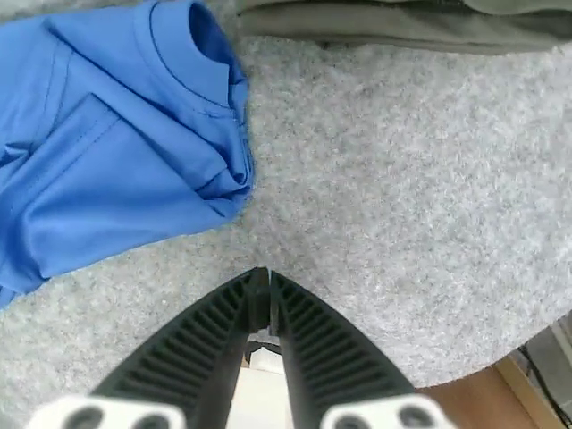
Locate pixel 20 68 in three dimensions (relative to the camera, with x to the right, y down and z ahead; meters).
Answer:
(-0.126, -0.067, 0.184)

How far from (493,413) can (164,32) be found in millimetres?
387

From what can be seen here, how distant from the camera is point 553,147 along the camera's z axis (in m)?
0.212

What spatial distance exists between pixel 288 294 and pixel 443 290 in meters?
0.141

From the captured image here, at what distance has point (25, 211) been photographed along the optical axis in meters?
0.203

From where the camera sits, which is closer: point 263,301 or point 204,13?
point 263,301

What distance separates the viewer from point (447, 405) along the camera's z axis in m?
0.383

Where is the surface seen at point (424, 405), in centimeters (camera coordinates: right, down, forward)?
(2.4, 3.6, 7.6)

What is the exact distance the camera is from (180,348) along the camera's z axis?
3.70 inches

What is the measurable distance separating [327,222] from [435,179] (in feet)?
0.206

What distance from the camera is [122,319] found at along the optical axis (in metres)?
0.249

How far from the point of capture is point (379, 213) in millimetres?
222

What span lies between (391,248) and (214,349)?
15.1 centimetres

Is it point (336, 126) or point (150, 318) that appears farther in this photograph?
point (150, 318)

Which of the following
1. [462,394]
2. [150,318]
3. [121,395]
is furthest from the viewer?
[462,394]

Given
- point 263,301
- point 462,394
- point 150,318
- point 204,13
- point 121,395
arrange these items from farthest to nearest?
point 462,394, point 150,318, point 204,13, point 263,301, point 121,395

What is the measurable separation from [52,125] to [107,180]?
0.036 meters

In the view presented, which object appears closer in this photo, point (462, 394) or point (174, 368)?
point (174, 368)

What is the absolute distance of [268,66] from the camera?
20.0 cm

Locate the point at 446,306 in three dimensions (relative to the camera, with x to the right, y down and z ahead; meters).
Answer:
(0.088, 0.053, 0.234)

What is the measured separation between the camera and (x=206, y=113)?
19.1cm

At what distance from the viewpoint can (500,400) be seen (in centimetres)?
36.0
